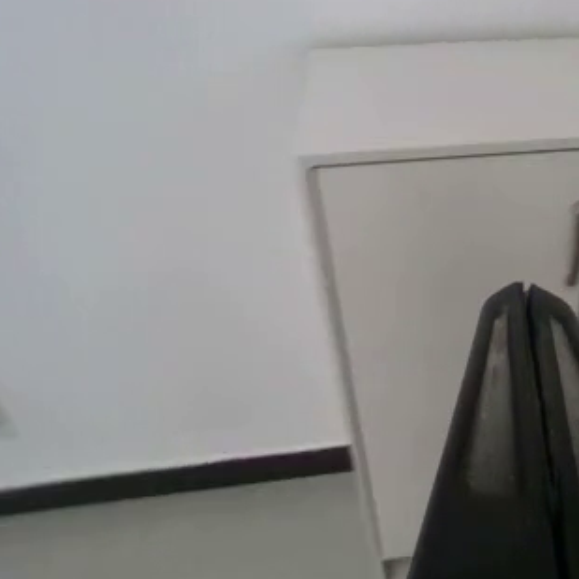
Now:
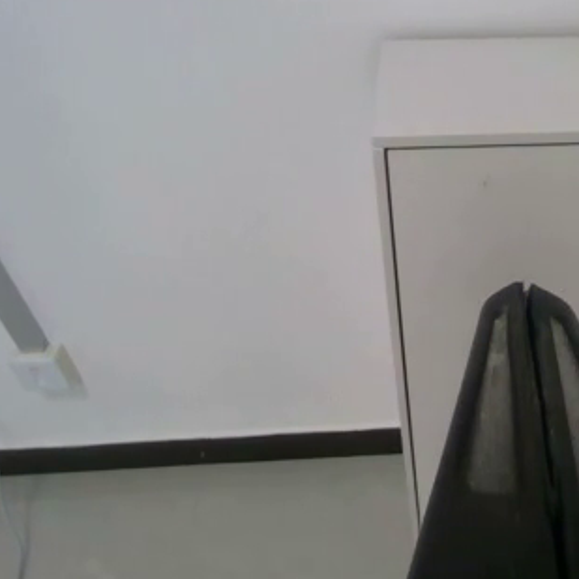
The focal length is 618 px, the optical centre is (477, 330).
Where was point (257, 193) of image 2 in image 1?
[187, 213]
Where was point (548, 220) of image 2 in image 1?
[489, 231]
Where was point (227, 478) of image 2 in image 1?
[176, 510]
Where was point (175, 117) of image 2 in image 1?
[91, 136]
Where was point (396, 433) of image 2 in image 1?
[345, 451]
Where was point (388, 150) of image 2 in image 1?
[317, 168]
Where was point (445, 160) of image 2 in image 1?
[377, 175]
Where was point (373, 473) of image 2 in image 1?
[330, 492]
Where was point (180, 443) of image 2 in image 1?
[123, 476]
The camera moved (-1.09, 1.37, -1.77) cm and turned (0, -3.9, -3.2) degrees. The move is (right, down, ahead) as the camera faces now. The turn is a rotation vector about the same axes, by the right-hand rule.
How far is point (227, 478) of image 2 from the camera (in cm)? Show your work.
Match in image 1: (176, 510)
Lens distortion: small
With the camera's turn undone = (176, 510) rotated by (0, 3.9, 3.2) degrees = (217, 489)
Disparity in y = 489 - 478 = 11 px
Pixels from centre = 489 - 330 = 159 px
Depth = (focal length * move down - pixels from centre * move ahead) / disparity = (618 * 1.37 - 159 * (-1.77)) / 11 = (846.66 - (-281.43)) / 11 = 1128.09 / 11 = 102.6 cm
